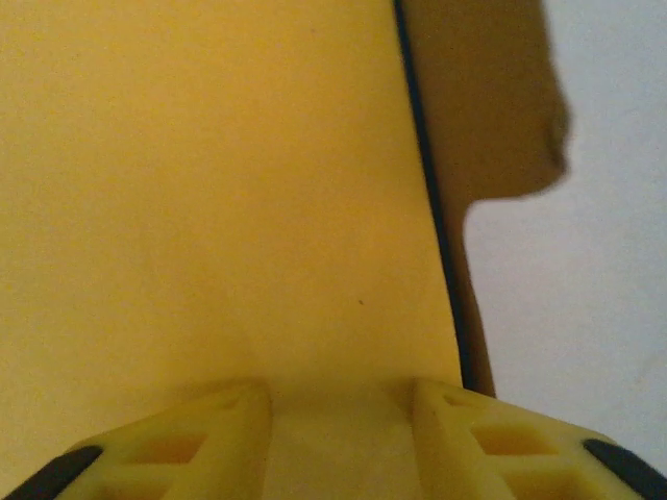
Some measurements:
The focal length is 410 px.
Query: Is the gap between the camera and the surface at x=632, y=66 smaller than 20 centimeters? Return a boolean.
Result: True
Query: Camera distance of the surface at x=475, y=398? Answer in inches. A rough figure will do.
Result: 3 inches.
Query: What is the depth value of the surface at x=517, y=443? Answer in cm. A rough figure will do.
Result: 7 centimeters.
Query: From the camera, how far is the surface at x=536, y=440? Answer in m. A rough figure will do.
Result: 0.07 meters.
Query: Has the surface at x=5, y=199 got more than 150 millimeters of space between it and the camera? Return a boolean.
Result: False
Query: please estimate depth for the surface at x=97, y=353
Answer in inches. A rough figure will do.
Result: 4 inches.
